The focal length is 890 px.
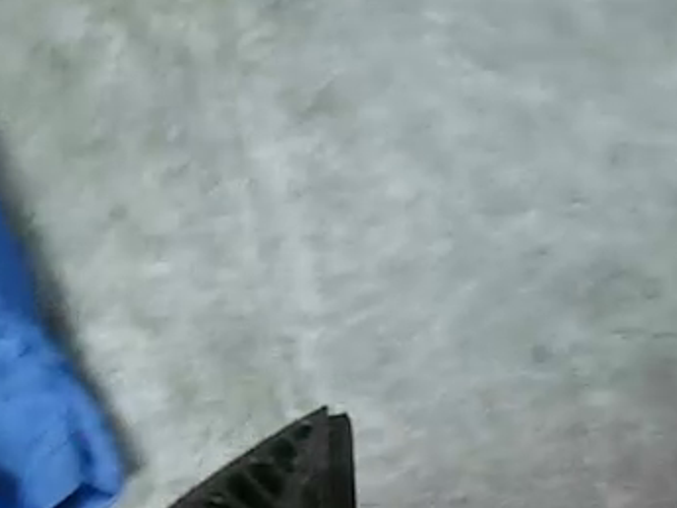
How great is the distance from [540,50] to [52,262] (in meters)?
0.135

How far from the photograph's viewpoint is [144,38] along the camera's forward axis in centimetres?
22.2

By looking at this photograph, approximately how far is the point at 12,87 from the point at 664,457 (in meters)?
0.196

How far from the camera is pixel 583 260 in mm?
228

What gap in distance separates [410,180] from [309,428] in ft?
0.366

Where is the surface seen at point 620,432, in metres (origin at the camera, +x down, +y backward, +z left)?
(0.049, -0.241, -0.078)

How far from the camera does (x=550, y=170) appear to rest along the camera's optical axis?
0.223m

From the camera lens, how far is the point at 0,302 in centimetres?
24.1

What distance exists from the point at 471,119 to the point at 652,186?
49mm

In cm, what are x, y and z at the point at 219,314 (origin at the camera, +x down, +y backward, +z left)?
(1.6, -24.0, 3.2)

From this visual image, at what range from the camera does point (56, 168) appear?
0.233 m

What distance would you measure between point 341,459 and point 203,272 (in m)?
0.120

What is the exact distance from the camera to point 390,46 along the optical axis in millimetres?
217

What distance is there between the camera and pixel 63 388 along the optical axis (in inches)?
9.78

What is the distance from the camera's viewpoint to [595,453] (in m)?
0.243

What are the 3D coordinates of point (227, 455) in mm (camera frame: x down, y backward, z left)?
(57, -252, 31)

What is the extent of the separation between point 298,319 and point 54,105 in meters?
0.080

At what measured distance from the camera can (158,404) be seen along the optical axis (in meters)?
0.249
